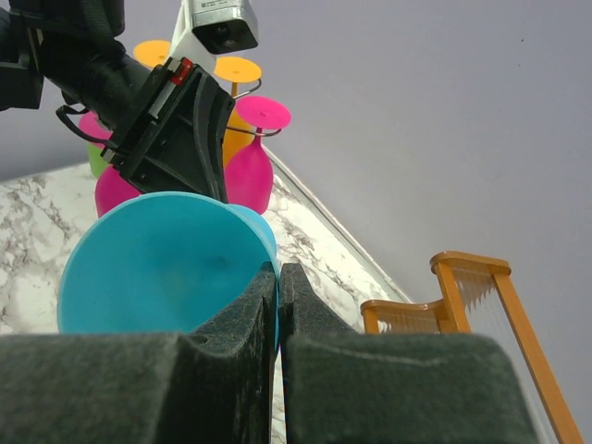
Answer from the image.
* **camera depth of the spot at 217,204:** 14.1 cm.
* **estimated depth of the spot at 386,76:** 65.2 cm.
* **the spot at 365,326 camera depth:** 52.7 cm.
